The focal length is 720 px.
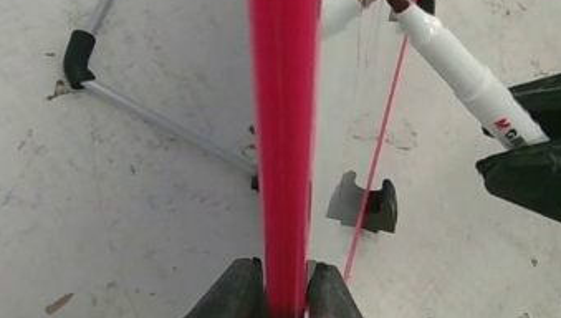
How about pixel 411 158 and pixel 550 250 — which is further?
pixel 550 250

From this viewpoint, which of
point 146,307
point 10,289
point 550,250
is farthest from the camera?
point 550,250

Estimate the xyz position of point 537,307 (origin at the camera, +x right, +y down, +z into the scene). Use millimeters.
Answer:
(149, 86, 405)

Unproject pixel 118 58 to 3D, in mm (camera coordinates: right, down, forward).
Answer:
(-74, -45, 334)

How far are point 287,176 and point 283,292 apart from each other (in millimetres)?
34

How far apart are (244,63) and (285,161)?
11.58 inches

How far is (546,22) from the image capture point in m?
0.516

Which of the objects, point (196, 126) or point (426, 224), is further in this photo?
point (426, 224)

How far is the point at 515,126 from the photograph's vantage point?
0.575 feet

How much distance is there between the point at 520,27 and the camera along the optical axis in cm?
49.8

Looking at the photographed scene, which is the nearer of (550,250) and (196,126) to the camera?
(196,126)

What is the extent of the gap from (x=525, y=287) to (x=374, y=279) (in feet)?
0.352

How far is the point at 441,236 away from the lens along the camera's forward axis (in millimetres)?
390

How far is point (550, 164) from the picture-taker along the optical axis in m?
0.169

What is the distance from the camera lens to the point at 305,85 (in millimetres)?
70

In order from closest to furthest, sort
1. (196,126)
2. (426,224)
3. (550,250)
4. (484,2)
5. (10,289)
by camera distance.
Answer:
1. (10,289)
2. (196,126)
3. (426,224)
4. (550,250)
5. (484,2)

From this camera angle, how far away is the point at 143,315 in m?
0.295

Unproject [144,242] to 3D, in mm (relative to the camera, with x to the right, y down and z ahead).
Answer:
(-57, 36, 307)

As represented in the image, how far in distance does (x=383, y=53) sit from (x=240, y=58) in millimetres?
94

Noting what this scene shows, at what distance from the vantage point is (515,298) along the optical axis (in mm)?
399

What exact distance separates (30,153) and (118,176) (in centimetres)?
3.7

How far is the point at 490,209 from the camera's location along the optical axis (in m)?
0.416

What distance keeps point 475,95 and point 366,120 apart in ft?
0.748
